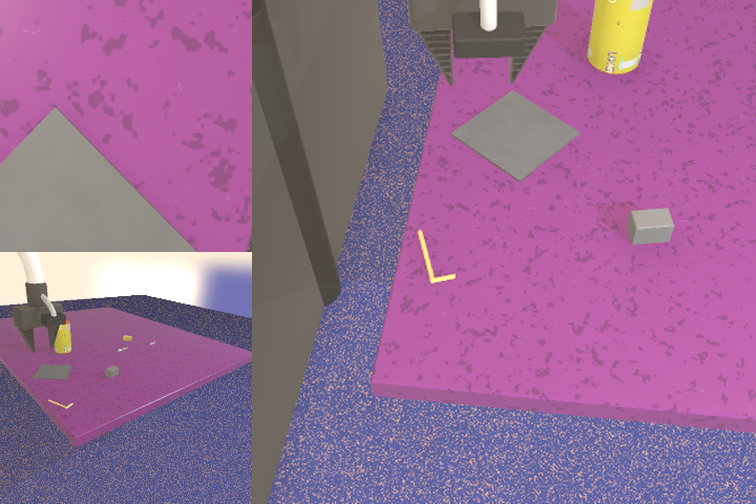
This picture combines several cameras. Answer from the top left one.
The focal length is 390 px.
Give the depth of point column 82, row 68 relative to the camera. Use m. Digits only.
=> 0.18
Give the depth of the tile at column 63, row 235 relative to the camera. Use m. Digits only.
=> 0.19
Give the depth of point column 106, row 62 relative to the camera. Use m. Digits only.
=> 0.18
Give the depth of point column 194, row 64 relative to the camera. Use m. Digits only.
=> 0.18
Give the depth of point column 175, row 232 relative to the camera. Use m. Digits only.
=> 0.19
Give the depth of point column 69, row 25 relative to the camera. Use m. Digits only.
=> 0.18
